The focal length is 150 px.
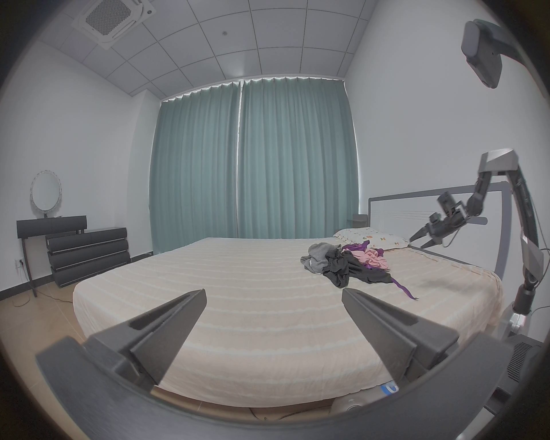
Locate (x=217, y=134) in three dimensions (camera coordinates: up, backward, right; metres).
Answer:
(1.277, -1.945, -0.857)

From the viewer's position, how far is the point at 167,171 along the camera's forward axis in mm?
2030

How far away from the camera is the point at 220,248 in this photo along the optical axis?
4.019ft

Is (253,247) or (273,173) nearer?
(253,247)

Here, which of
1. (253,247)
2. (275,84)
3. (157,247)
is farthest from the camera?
(157,247)

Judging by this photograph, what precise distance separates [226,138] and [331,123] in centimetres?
154.3

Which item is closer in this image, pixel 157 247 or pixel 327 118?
pixel 327 118

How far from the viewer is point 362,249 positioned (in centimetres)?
75.4

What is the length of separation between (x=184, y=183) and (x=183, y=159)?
38.2 centimetres

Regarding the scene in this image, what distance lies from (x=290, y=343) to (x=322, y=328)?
0.331 ft

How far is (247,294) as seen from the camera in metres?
0.523

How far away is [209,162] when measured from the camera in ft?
6.504

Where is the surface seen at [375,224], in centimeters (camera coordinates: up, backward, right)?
(-4.9, -143.8, 111.5)

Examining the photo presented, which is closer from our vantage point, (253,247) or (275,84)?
(253,247)

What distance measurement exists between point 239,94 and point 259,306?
8.988 feet

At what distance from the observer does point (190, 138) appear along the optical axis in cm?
197.3

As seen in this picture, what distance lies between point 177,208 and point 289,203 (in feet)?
5.668

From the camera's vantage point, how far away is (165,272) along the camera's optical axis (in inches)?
25.43

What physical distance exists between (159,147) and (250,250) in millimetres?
2488

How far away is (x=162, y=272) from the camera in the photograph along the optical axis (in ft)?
2.085

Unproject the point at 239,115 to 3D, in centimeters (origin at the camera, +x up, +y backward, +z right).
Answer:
(156.0, -190.5, -52.4)

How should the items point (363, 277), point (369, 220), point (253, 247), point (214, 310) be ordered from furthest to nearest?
point (369, 220)
point (253, 247)
point (363, 277)
point (214, 310)

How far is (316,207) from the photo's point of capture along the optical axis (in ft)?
6.393
